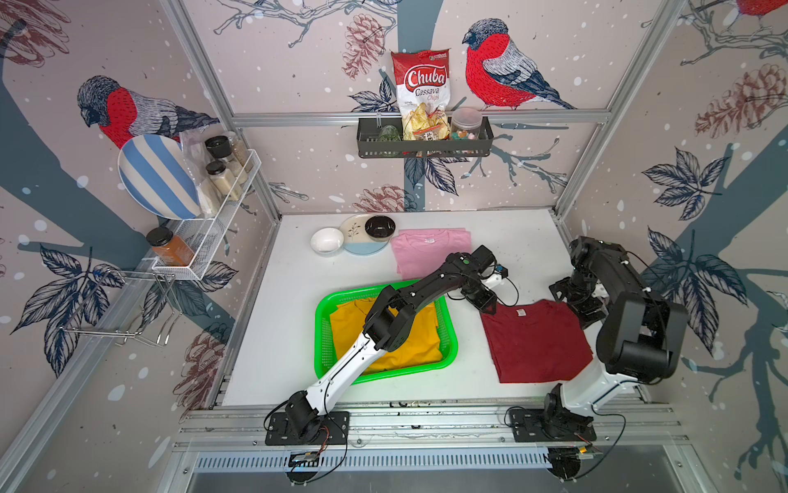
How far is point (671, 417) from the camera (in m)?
0.771
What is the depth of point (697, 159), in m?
0.687
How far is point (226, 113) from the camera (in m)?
0.910
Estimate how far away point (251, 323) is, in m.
0.942
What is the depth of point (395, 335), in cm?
63.6
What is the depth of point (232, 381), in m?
0.829
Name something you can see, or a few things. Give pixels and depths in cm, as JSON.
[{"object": "red cassava chips bag", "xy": [422, 88], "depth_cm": 80.9}, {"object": "black bowl", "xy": [380, 227], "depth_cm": 114.4}, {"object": "green jar on shelf", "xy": [389, 132], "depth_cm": 92.0}, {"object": "clear candy container", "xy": [467, 122], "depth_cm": 83.2}]
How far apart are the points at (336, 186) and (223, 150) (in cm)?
44.8
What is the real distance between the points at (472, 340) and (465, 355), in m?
0.054
